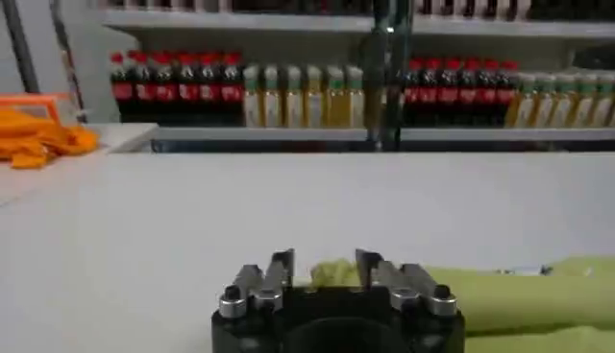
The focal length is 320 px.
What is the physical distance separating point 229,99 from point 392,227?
2.814ft

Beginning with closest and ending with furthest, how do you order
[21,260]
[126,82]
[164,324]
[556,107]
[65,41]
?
[164,324] < [21,260] < [65,41] < [126,82] < [556,107]

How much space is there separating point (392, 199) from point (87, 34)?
1.555 meters

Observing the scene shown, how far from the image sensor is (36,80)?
1.543 metres

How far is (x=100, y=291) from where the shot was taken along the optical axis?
251mm

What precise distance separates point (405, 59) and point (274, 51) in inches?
22.15

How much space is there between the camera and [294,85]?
1073mm

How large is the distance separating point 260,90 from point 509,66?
878 millimetres

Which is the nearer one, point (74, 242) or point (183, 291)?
point (183, 291)

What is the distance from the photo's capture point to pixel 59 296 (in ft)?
0.801

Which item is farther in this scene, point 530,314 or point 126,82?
point 126,82

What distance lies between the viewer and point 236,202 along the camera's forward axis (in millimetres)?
407

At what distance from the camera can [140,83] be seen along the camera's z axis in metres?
1.023

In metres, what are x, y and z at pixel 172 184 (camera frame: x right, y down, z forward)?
(-0.197, 0.006, 0.458)

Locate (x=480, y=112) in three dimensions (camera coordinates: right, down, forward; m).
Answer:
(0.630, -0.248, 1.152)

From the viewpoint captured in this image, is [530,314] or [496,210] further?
[496,210]

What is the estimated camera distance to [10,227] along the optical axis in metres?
0.336

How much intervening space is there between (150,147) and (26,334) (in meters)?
0.646

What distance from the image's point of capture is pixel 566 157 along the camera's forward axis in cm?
63.1

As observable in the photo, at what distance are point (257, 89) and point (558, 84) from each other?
1.080 metres

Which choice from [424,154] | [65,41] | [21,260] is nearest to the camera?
[21,260]

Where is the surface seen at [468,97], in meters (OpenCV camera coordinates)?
(0.567, -0.295, 1.118)

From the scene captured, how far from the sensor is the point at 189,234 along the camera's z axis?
33.3 cm
